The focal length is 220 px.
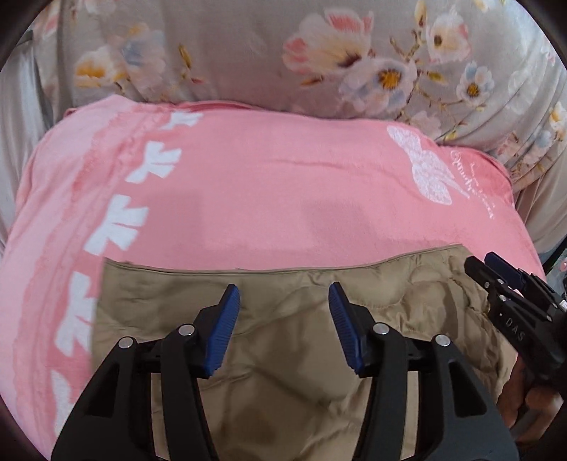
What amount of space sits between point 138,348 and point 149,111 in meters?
0.559

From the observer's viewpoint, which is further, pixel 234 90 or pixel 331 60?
pixel 234 90

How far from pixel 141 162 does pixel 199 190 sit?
0.528ft

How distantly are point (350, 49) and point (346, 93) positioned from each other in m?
0.125

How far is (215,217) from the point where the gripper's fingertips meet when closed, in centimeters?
19.2

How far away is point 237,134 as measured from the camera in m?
0.402

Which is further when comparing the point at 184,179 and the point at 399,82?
the point at 399,82

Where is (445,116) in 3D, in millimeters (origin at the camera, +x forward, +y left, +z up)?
(457, -490, 344)

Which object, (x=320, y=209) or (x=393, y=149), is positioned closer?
(x=320, y=209)

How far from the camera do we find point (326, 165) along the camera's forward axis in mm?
374

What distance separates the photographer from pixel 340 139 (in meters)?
0.420

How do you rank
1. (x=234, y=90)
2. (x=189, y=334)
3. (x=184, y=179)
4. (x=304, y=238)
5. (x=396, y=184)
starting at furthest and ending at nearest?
(x=234, y=90) > (x=396, y=184) > (x=184, y=179) > (x=304, y=238) > (x=189, y=334)

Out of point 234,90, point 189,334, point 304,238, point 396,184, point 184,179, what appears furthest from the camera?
point 234,90

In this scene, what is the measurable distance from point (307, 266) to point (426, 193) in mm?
319

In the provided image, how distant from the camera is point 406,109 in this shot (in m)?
0.486

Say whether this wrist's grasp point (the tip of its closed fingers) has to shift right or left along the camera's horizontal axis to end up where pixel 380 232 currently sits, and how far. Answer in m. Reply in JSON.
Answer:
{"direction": "right", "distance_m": 0.145}

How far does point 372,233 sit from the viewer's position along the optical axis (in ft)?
0.990

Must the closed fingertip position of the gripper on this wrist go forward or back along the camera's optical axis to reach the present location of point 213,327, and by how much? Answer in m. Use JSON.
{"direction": "back", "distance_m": 0.051}

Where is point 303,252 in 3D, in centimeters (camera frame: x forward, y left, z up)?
(27.3, -2.6, -2.8)

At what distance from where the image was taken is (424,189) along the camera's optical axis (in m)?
0.386

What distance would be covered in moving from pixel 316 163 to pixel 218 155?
7.00 inches

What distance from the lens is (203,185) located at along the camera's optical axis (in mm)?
325

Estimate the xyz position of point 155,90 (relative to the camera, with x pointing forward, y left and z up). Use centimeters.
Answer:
(40.1, 32.5, 35.7)

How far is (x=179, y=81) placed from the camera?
394 mm

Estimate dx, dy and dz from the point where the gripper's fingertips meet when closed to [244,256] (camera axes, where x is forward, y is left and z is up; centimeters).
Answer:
(13.0, 4.7, 0.3)

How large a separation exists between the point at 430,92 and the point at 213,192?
2.005ft

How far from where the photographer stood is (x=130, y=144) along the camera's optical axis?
34.2 cm
